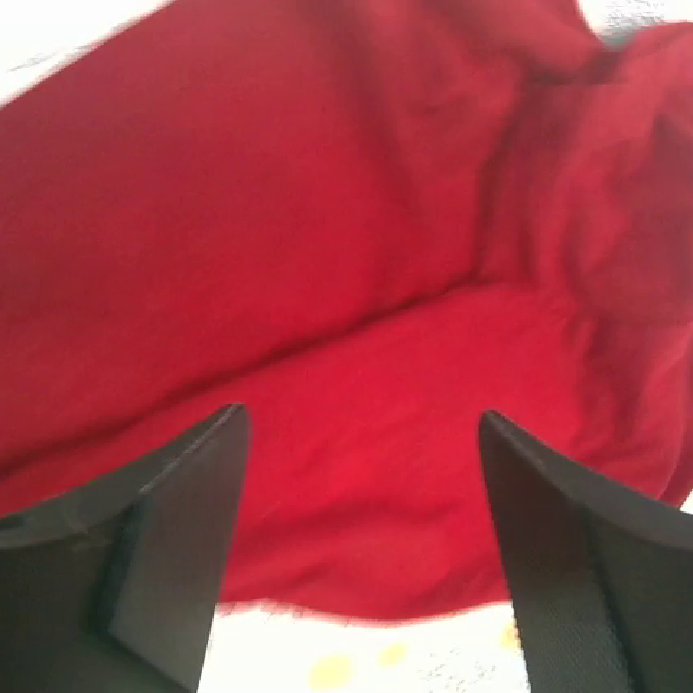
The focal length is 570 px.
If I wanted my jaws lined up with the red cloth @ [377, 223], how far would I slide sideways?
right 6 millimeters
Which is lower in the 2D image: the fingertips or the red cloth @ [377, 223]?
the fingertips
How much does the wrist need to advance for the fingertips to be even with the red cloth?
roughly 107 millimeters
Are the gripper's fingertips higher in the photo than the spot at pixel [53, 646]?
yes
